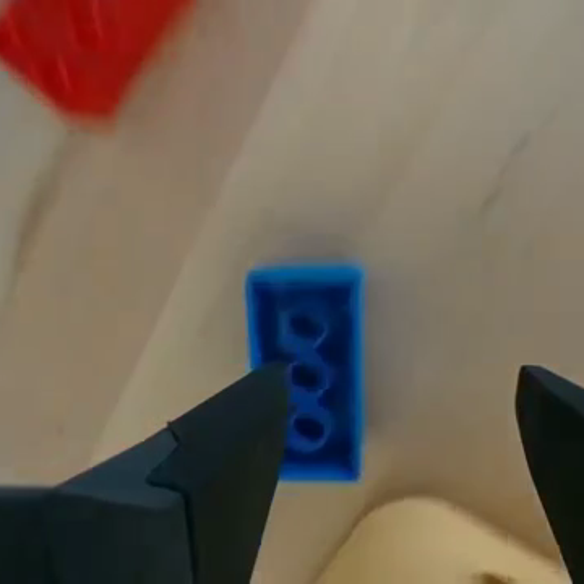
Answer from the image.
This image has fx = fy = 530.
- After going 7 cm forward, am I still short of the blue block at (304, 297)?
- no
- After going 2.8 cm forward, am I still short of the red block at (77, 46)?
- yes
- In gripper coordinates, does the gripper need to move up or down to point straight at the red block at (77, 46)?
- Move up.
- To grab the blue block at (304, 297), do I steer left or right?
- Left, judging by the image.
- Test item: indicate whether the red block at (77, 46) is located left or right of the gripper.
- The answer is left.
